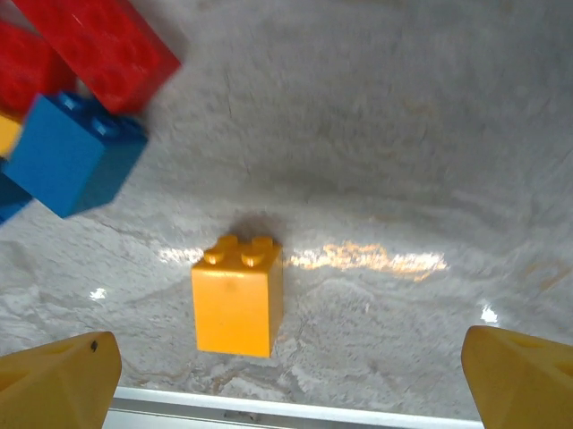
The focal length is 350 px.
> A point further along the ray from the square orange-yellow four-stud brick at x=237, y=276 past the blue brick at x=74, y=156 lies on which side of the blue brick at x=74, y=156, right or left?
Left
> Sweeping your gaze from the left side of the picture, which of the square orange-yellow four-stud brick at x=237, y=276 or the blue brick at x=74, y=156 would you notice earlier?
The blue brick
